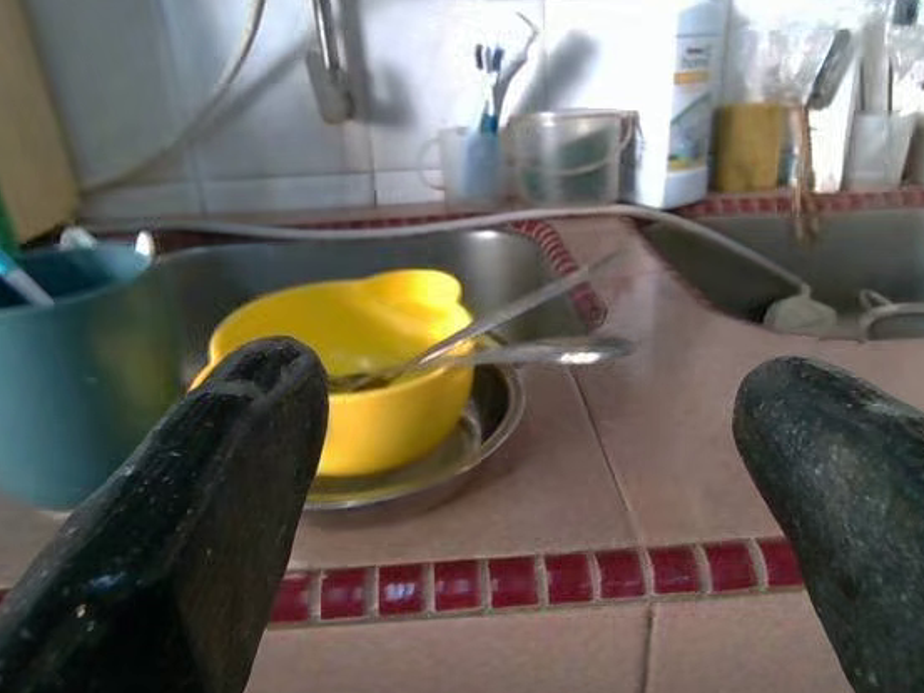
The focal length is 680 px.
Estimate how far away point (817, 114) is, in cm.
68.8
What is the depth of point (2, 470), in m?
0.267
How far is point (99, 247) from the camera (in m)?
0.297
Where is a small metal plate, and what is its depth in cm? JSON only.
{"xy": [408, 490], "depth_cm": 24.1}
